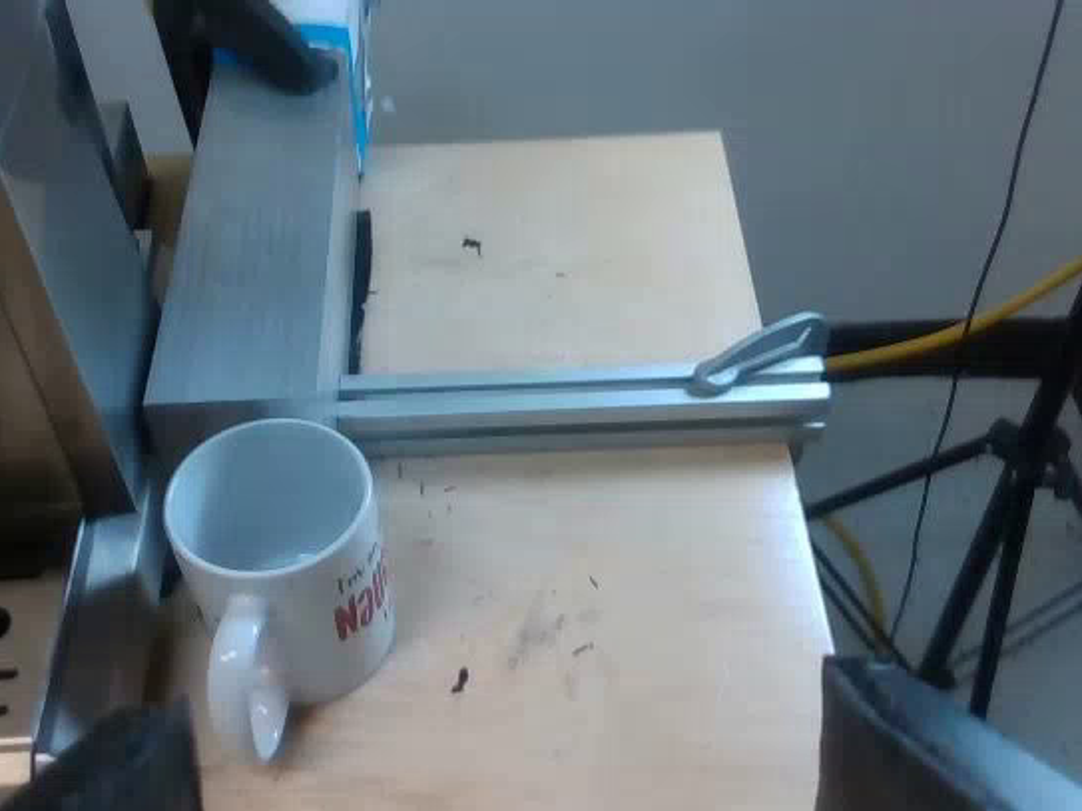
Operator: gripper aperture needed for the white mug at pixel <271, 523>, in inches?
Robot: About 2.9in
